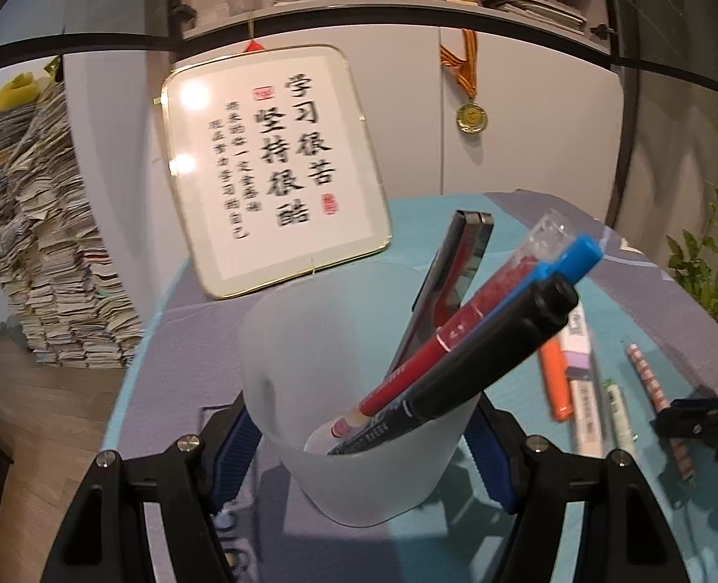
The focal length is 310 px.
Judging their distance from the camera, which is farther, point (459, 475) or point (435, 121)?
point (435, 121)

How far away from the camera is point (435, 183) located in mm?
624

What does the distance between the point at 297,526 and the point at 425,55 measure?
68.1 centimetres

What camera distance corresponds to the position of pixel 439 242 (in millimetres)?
328

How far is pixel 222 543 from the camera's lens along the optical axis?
0.342 ft

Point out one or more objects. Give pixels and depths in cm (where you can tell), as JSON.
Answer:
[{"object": "frosted white cup", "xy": [360, 401]}, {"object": "framed calligraphy sign", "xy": [274, 167], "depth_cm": 26.9}]

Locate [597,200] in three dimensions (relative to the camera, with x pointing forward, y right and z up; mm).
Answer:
(664, 668, 262)

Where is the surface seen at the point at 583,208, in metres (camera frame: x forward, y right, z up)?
(0.676, 0.615, 0.233)

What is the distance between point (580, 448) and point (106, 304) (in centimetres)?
110.0

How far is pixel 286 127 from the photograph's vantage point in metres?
0.267

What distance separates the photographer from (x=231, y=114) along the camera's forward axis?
9.70 inches

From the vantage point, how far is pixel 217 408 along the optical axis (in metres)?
0.176

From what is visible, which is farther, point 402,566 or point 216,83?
point 216,83

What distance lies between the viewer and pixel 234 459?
0.077 meters

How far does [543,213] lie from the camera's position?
39.1 cm

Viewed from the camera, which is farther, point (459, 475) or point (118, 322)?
point (118, 322)

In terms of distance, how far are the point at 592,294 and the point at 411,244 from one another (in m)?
0.196

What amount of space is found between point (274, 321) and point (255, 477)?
94 millimetres
